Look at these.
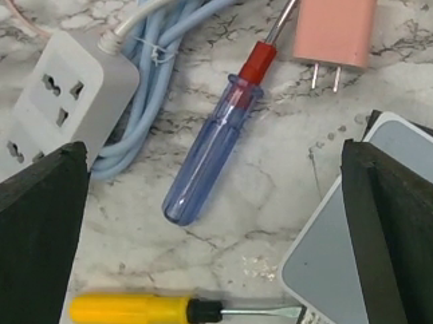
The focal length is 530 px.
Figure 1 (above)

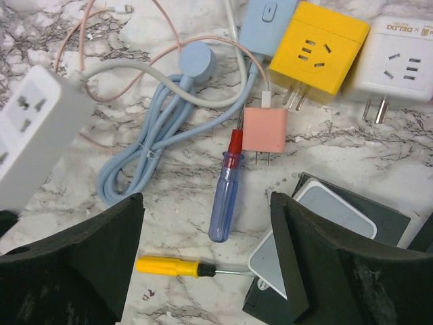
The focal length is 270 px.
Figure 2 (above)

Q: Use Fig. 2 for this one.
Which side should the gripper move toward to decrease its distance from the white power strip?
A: left
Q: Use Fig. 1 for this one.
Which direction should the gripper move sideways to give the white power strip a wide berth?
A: right
